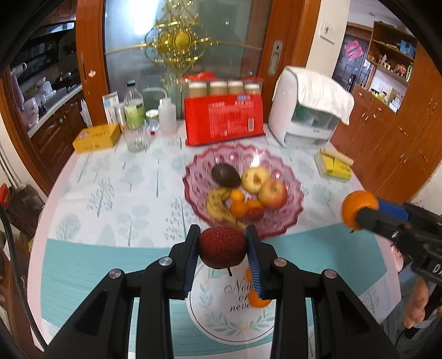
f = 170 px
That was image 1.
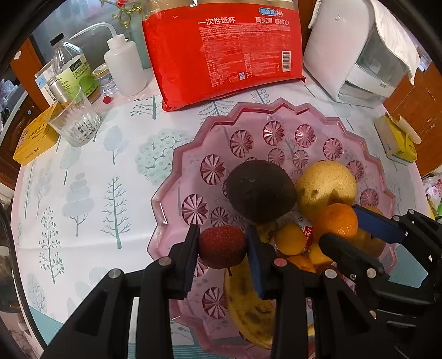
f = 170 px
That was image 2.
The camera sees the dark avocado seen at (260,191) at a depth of 13.6 centimetres.
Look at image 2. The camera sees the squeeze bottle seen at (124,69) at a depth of 20.9 centimetres.
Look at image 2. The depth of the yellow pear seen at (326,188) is 14.1 centimetres.
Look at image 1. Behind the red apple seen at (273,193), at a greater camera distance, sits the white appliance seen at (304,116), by 14.4 centimetres.
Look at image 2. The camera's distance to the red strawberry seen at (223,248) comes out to 9.7 centimetres.
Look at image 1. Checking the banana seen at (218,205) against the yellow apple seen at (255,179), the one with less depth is the banana.
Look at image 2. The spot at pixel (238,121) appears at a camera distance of 16.4 centimetres.
